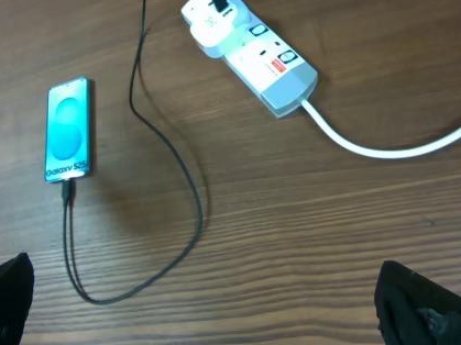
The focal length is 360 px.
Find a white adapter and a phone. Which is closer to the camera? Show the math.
White adapter: pixel (233, 36), depth ~ 41.8 cm
Phone: pixel (67, 165), depth ~ 47.0 cm
Compare the depths: 41.8 < 47.0
Closer to the camera: white adapter
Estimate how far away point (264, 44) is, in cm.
42.2
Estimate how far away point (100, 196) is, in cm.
44.9
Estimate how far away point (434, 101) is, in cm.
36.7
